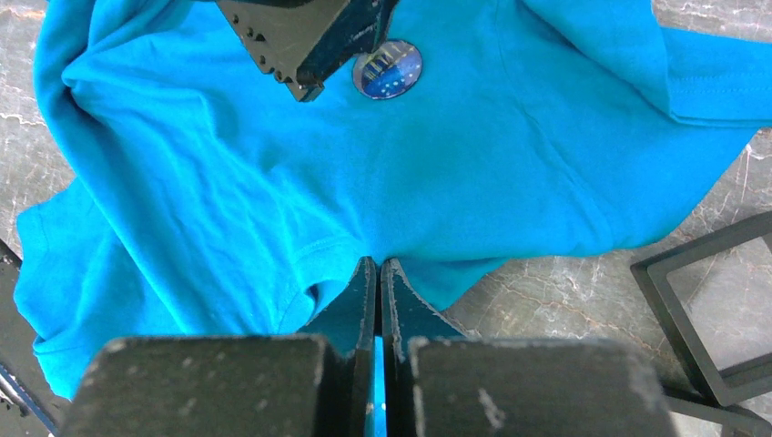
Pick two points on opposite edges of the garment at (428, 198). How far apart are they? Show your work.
Physical span ≈ 40.7 cm
Edge pixels: (54, 198), (700, 198)
Span in pixels = 700 − 54 = 646 px
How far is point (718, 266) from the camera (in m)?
0.198
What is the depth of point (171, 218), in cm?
25.6
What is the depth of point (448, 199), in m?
0.215
